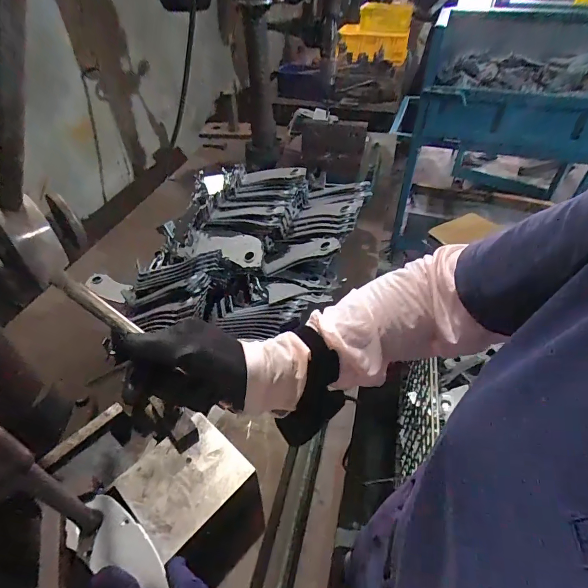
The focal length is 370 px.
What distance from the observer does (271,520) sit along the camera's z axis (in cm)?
48.4

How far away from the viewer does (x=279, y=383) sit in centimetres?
29.0

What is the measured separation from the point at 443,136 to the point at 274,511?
1568 mm

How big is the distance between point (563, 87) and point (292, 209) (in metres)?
1.46

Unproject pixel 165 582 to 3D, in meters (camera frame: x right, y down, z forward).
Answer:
(-0.129, 0.289, 0.366)

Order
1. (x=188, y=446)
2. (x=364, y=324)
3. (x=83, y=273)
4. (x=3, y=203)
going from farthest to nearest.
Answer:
(x=83, y=273) → (x=188, y=446) → (x=364, y=324) → (x=3, y=203)

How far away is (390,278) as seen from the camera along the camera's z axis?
0.38 meters

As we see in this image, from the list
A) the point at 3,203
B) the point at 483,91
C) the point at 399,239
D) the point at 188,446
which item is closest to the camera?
the point at 3,203

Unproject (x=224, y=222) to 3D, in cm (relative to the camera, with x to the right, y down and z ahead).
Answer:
(-16.0, -16.3, 83.6)

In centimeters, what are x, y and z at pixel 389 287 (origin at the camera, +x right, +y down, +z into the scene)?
(9.5, -0.7, 36.6)

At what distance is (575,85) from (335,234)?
151.0 centimetres

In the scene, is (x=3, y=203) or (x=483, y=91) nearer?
(x=3, y=203)

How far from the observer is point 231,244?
781 mm

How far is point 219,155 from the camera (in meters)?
1.46

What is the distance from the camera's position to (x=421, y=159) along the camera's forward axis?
2476mm

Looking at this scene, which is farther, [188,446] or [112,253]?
[112,253]

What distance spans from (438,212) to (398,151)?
0.72 metres

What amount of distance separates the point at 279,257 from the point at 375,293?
49.2 cm

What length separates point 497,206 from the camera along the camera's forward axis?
6.990ft

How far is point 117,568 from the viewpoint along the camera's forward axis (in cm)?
36.9

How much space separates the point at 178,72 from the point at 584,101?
1716 mm

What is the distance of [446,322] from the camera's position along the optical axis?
353 mm

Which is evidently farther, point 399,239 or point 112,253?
point 399,239
